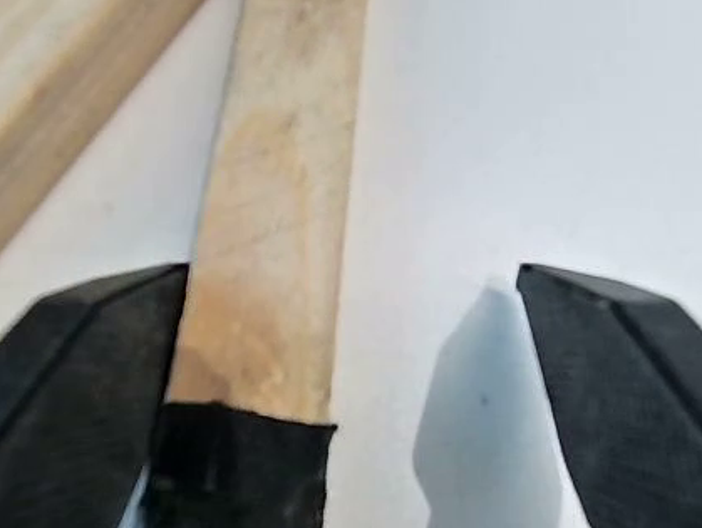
distance from the crossbar at pixel (280,186) to the surface at (260,500) (m)	0.053
distance camera to the crossbar at pixel (280,186) (m)	0.095
the surface at (469,205) z distance from camera (m)	0.104
